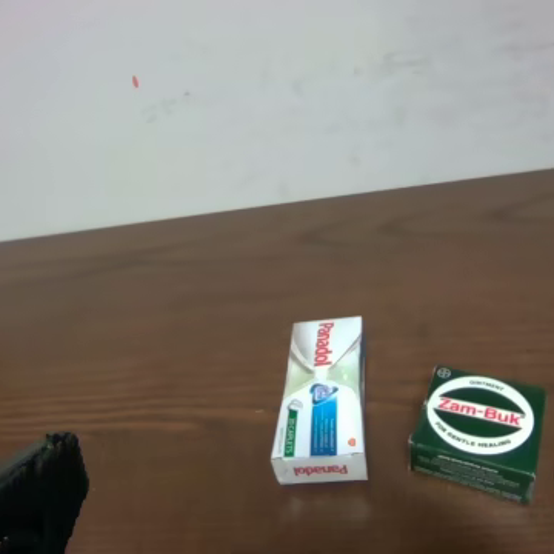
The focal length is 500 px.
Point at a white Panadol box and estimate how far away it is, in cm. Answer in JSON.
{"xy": [320, 447], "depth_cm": 26.8}
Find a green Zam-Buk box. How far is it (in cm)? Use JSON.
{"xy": [477, 431], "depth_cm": 26.2}
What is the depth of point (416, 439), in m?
0.27
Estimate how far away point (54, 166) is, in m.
0.60
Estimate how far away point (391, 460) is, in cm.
28.4
